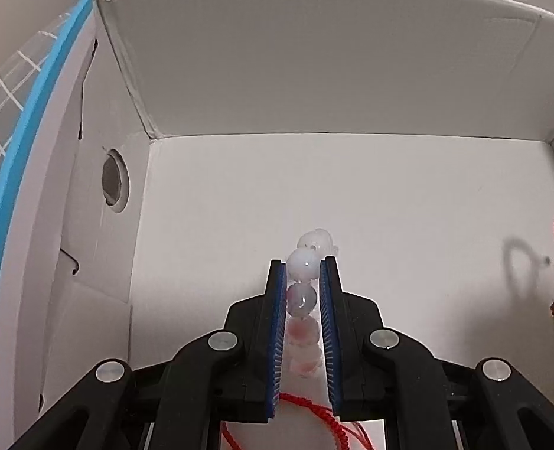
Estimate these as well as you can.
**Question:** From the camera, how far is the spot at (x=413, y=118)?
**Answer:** 22.6cm

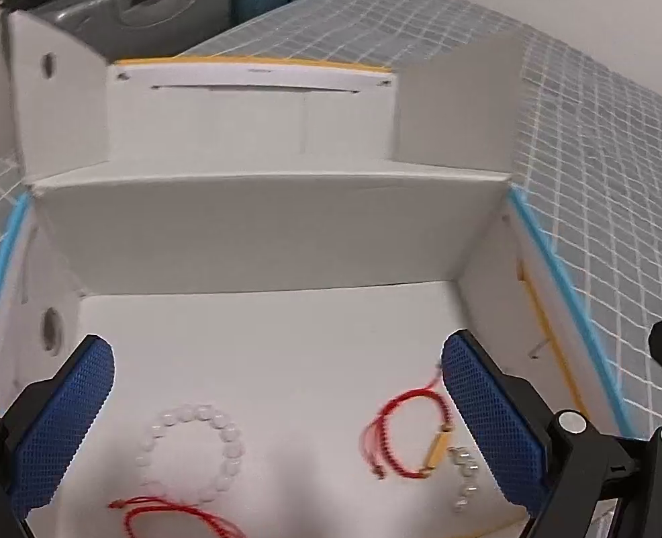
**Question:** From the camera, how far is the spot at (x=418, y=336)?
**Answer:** 33.0cm

